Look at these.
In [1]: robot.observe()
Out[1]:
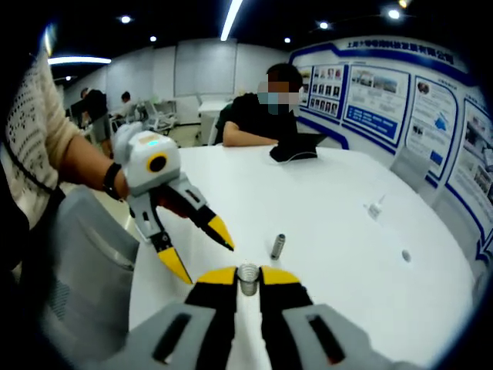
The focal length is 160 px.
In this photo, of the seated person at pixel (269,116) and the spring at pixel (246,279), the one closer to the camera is the spring.
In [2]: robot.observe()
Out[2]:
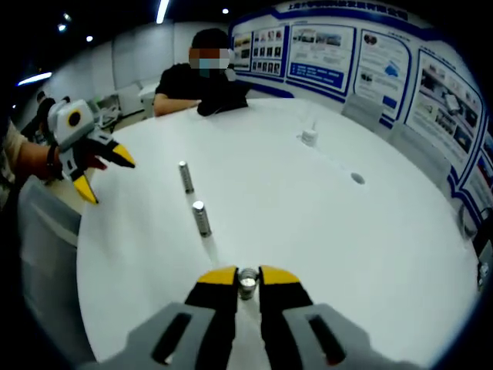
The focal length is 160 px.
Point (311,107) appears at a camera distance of 2.5 feet.
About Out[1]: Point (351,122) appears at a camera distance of 6.9 feet.
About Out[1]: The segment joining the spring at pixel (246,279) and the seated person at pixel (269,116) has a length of 2.7 feet.
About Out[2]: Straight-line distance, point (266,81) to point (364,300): 11.4 feet.
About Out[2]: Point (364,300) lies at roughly 0.4 feet from the camera.
